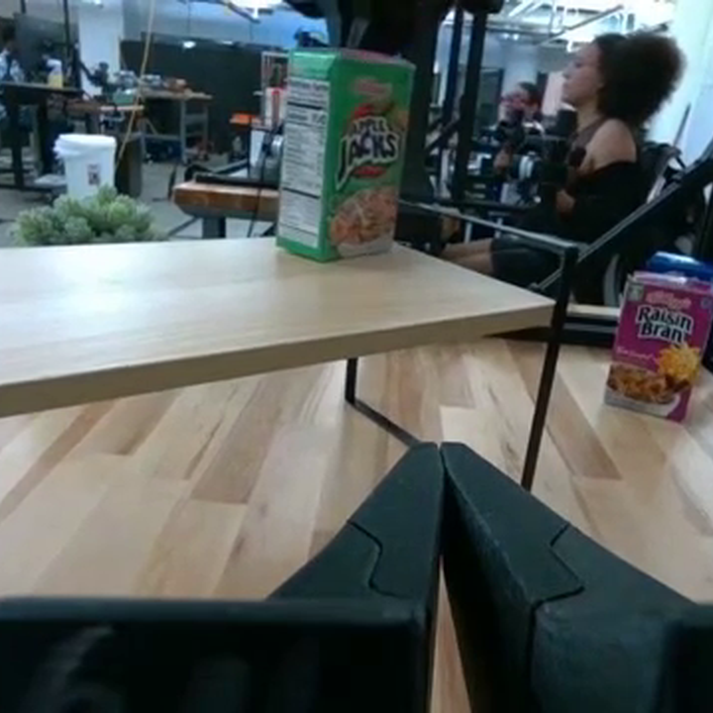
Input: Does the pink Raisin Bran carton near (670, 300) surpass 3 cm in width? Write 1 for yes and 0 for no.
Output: 1
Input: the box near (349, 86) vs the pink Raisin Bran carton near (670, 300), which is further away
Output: The pink Raisin Bran carton is more distant.
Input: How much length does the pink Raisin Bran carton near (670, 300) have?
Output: Approximately 13 cm.
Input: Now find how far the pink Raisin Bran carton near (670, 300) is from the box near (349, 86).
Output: About 35 cm, straight-line.
